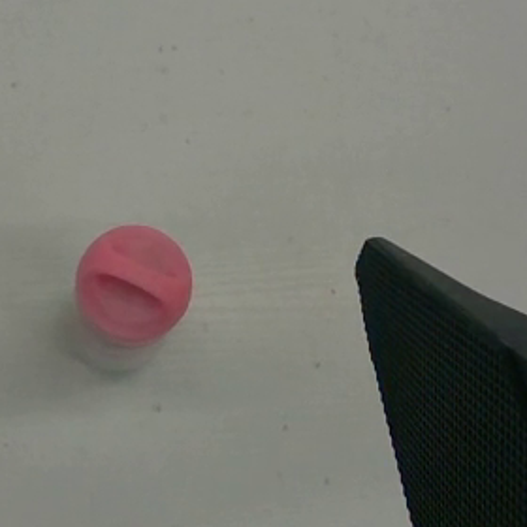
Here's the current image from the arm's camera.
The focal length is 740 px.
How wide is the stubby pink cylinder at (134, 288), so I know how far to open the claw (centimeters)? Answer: 4.0 cm
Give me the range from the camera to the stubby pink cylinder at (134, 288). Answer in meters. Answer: 0.251 m
